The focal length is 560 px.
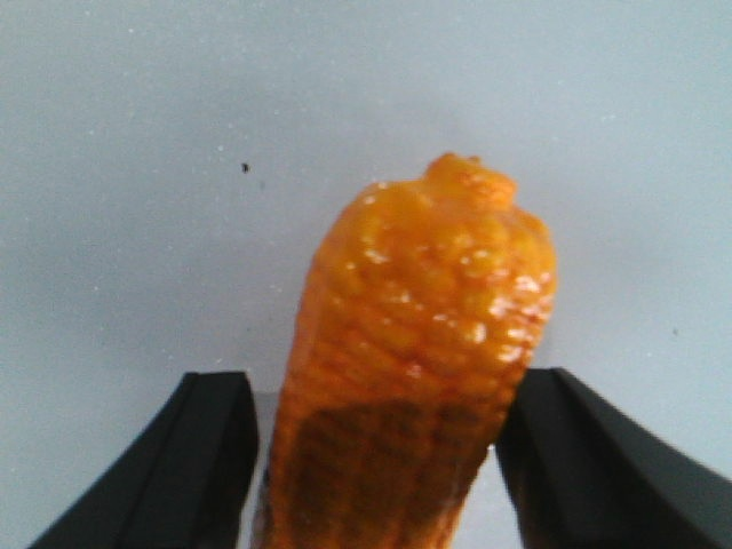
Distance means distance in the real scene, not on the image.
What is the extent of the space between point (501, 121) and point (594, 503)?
3.15 inches

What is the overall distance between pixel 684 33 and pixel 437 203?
2.97 inches

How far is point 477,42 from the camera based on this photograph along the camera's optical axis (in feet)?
0.404

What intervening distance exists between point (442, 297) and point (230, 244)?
0.062m

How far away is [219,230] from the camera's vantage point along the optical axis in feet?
0.433

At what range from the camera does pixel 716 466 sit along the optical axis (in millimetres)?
139

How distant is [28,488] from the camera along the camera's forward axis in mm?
145

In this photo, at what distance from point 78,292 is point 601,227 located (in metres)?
0.123

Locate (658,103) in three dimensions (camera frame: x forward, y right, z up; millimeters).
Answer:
(124, 65, 35)

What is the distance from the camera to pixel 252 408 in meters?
0.111

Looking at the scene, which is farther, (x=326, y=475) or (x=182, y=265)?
(x=182, y=265)

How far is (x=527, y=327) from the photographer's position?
3.66 inches

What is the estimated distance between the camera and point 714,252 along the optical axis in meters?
0.130

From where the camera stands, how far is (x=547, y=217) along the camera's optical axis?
129mm

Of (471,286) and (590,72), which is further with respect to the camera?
(590,72)

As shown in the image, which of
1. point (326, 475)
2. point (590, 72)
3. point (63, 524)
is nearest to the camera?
point (63, 524)

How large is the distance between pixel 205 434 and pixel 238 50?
0.081 m

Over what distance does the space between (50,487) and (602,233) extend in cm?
14.9

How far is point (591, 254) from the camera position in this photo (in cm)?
13.1

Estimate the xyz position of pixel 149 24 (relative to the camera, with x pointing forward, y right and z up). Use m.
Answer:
(0.124, -0.047, 0.052)

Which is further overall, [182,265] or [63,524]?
[182,265]

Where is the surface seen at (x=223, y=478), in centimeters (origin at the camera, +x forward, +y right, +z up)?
(8.9, -2.2, -3.4)

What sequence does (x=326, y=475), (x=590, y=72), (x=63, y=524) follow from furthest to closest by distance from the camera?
(x=590, y=72), (x=326, y=475), (x=63, y=524)
